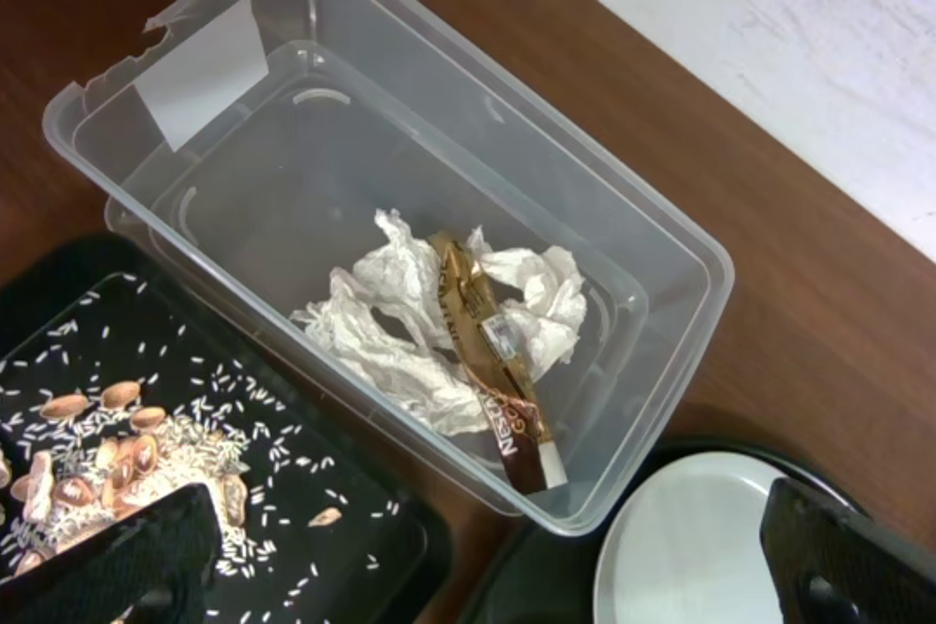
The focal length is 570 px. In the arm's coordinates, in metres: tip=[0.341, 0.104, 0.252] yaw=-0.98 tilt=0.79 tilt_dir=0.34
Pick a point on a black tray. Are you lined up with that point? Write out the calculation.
Black tray: at (96, 285)
Where the gripper would land if it went straight down: (385, 495)
Error right in the image ≈ -0.177 m
Error up in the image ≈ 0.115 m
Image right, in the arm's axes = (cos(yaw), sin(yaw)) = (cos(-0.98), sin(-0.98)) = (0.557, -0.830)
Image up, in the arm's axes = (-sin(yaw), cos(yaw)) = (0.830, 0.557)
Move = error right × image right + error up × image up = -0.177 × (0.557, -0.830) + 0.115 × (0.830, 0.557) = (-0.003, 0.211) m
New position = tip + move = (0.341, 0.104) + (-0.003, 0.211) = (0.338, 0.315) m
Distance to move = √((-0.003)² + 0.211²) = 0.211 m
Lined up (within 0.02 m)? 0.211 ≥ 0.02, so no
